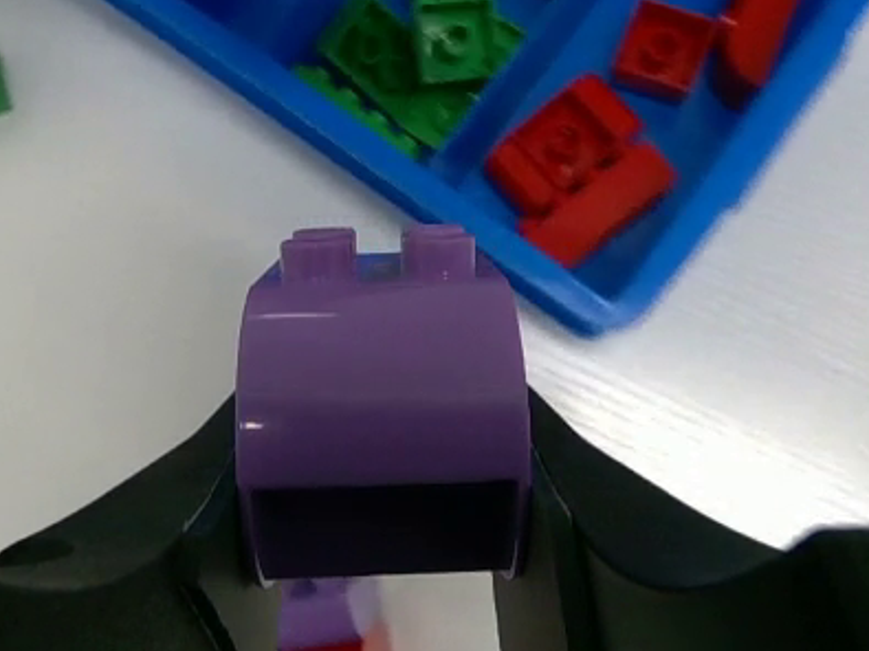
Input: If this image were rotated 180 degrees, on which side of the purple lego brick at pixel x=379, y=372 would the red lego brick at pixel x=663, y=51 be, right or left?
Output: left
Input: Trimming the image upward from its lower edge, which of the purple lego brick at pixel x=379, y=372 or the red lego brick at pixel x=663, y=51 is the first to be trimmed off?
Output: the purple lego brick
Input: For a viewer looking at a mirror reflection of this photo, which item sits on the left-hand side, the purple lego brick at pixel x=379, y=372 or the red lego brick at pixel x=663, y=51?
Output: the red lego brick
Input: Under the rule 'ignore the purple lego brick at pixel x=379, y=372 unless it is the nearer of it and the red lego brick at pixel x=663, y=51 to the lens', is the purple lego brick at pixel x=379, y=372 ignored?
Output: no
